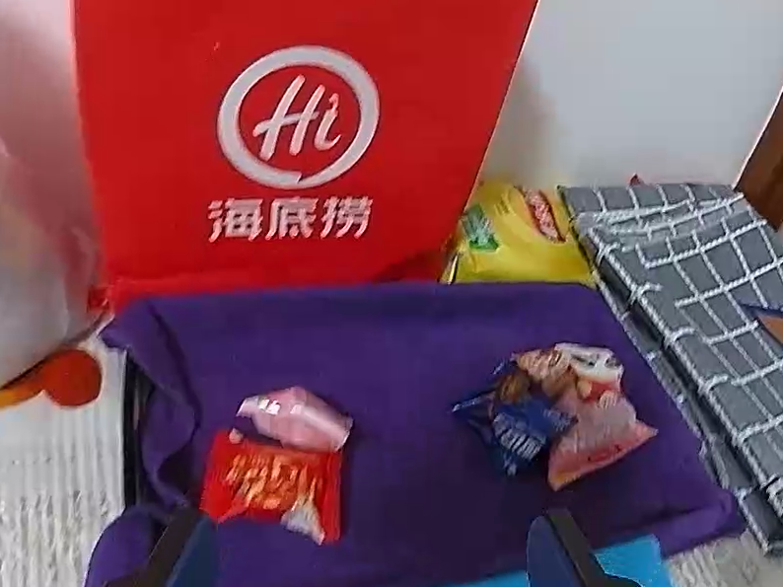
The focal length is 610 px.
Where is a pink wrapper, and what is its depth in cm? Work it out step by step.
Position in the image: (293, 416)
Edge pixels: (253, 396), (344, 442)
Size in pixels = sqrt((344 - 253)**2 + (442 - 396)**2) = 102 px
Real size ~ 5.1 cm
Depth = focal length * real size / size in pixels = 610 * 5.1 / 102 = 30.5 cm
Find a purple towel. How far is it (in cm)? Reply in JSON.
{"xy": [430, 509], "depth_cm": 32.7}
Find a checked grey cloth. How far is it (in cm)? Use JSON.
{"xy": [687, 264], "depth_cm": 48.7}
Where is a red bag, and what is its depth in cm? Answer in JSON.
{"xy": [298, 59], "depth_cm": 27.0}
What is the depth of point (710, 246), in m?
0.496
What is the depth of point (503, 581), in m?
0.244
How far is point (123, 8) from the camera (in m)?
0.221
